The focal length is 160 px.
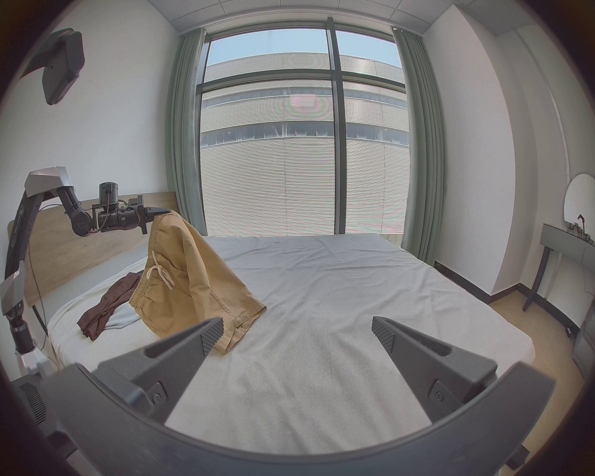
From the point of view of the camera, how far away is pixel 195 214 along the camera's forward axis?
4.643 ft

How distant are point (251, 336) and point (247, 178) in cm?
141.5

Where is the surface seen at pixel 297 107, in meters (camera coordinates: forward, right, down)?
(1.312, 0.003, -1.287)

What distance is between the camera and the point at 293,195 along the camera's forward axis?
152.6 cm

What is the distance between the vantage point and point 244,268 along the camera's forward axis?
0.83 metres

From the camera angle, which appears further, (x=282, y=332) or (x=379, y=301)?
(x=379, y=301)

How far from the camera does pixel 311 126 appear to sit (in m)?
1.37

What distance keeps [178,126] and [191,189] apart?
0.65 meters

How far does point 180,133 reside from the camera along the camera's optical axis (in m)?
1.16

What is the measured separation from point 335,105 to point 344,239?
1.28 m

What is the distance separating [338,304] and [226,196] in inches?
56.84

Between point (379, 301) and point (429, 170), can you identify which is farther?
point (429, 170)

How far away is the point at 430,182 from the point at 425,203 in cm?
21.7

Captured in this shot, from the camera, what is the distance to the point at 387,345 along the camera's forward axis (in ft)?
0.24

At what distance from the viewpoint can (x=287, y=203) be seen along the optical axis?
1543 mm

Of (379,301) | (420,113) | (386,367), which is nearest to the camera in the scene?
(386,367)

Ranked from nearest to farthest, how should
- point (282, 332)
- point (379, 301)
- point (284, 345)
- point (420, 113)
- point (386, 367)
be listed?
point (386, 367) < point (284, 345) < point (282, 332) < point (379, 301) < point (420, 113)

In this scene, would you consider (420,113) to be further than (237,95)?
No

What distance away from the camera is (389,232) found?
150.7 cm

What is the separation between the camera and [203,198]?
1.50 meters

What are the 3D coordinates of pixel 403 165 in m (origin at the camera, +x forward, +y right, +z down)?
(1.343, 1.066, -0.734)

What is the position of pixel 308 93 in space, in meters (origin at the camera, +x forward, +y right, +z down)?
(1.273, 0.111, -1.450)

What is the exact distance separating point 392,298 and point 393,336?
0.58m
